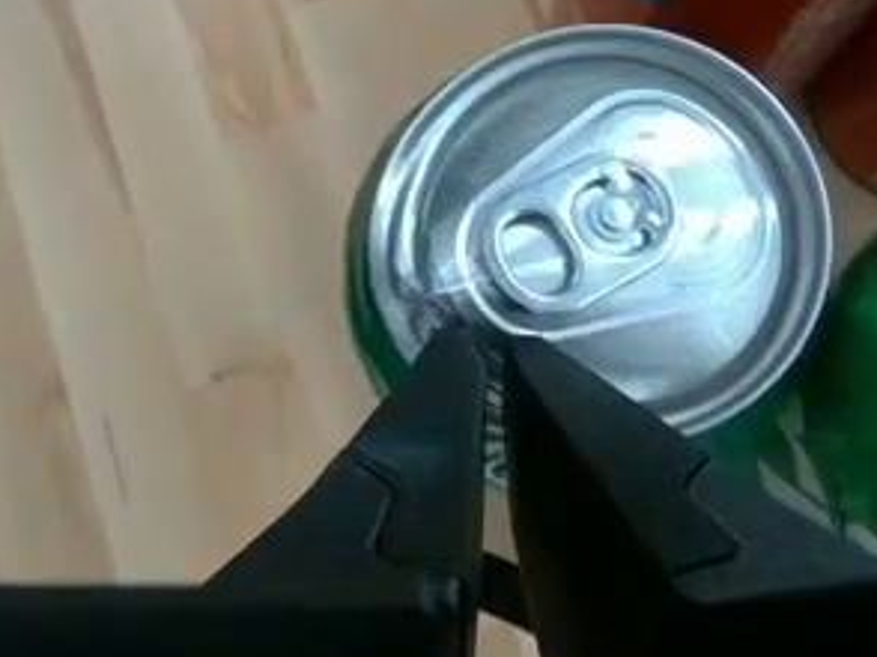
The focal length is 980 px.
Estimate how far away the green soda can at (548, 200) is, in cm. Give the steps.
Real size ≈ 5.6 cm
Edges: (380, 156), (828, 273)
Size in the image = √((828 − 380)² + (273 − 156)²) = 463 px
Distance from the camera = focal length × real size / size in the image = 980 × 5.6 / 463 = 11.9 cm
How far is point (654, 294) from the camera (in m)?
0.115
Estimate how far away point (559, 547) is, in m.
0.082
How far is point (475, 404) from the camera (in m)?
0.086
